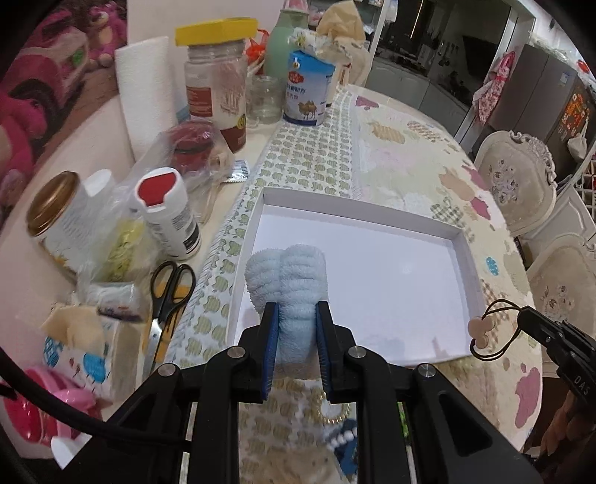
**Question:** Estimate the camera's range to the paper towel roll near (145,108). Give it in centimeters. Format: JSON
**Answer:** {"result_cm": 22.2}

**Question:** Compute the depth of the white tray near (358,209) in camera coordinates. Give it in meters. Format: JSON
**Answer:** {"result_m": 0.315}

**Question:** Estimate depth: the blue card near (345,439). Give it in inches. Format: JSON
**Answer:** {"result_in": 6.0}

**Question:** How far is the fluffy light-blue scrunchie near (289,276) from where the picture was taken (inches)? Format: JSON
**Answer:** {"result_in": 4.8}

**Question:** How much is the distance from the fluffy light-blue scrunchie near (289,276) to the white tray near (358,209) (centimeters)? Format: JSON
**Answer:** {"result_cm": 22.4}

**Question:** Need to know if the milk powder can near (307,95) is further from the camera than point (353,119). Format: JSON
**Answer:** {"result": false}

